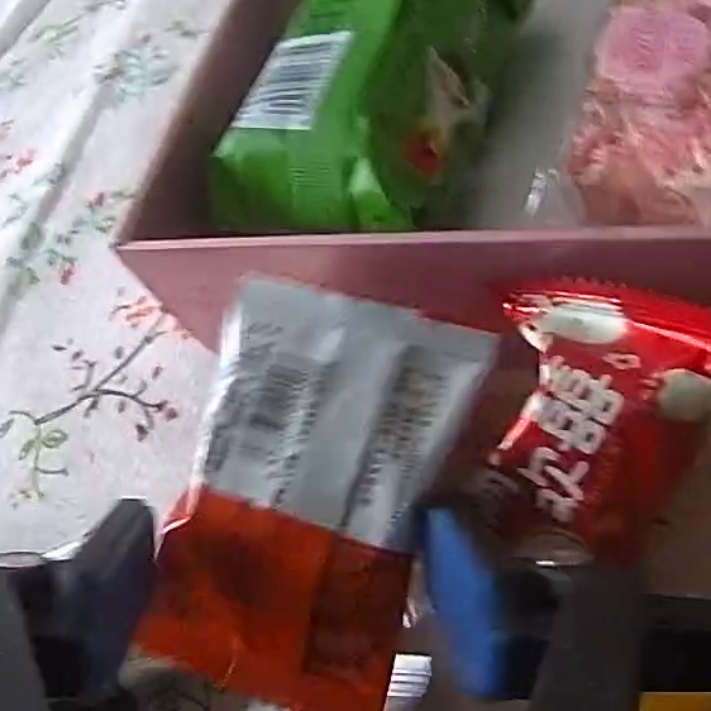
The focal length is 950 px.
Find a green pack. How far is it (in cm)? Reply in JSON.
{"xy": [368, 81], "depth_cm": 20.1}
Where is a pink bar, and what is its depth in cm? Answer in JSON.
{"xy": [663, 95], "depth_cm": 18.4}
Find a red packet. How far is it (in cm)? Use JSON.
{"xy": [607, 419], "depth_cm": 14.0}
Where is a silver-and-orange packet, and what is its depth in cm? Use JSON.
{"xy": [327, 492], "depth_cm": 15.3}
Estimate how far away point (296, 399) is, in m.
0.162
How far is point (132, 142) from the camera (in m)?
0.309
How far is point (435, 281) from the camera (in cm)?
17.5
